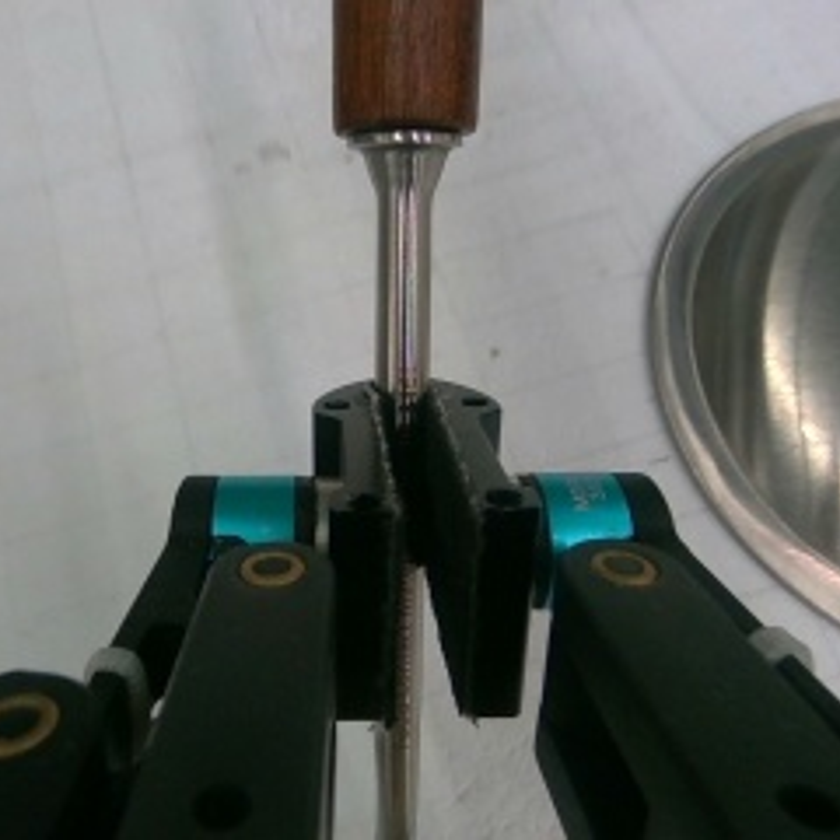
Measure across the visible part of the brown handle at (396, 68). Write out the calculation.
Physical span ≈ 1.7 cm
Opposite edges: (334, 68), (477, 68)
Apparent span = 477 − 334 = 143 px
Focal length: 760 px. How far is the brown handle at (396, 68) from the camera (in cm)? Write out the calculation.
Distance from the camera = focal length × physical span / apparent span = 760 × 1.7 / 143 = 9.0 cm
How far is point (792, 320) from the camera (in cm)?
17.0
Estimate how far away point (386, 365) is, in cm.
10.8
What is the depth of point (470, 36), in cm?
9.1
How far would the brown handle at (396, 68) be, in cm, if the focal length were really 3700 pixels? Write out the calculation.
Distance from the camera = focal length × physical span / apparent span = 3700 × 1.7 / 143 = 44.0 cm
